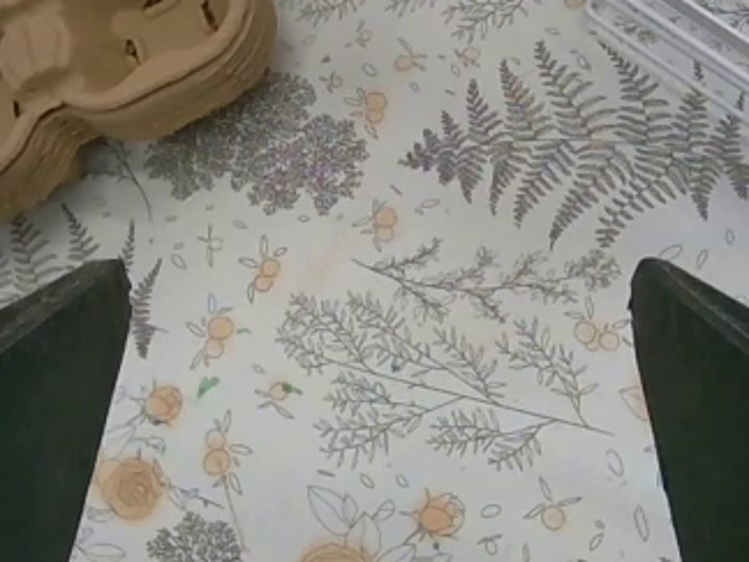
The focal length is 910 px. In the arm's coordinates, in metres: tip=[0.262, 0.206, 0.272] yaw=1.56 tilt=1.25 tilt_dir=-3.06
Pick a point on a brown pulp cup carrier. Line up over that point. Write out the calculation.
Brown pulp cup carrier: at (49, 77)
Where the gripper would land: (543, 426)
Error right in the picture ≈ -0.208 m
Error up in the picture ≈ 0.152 m
Picture right, in the arm's axes = (cos(yaw), sin(yaw)) = (cos(1.56), sin(1.56)) = (0.011, 1.000)
Picture up, in the arm's axes = (-sin(yaw), cos(yaw)) = (-1.000, 0.011)
Move = error right · picture right + error up · picture up = -0.208 · (0.011, 1.000) + 0.152 · (-1.000, 0.011) = (-0.154, -0.206) m
Target = tip + move = (0.262, 0.206) + (-0.154, -0.206) = (0.108, 0.000) m
Length of the move = √((-0.154)² + (-0.206)²) = 0.257 m
Lined up before moving (within 0.02 m)? 0.257 ≥ 0.02, so no
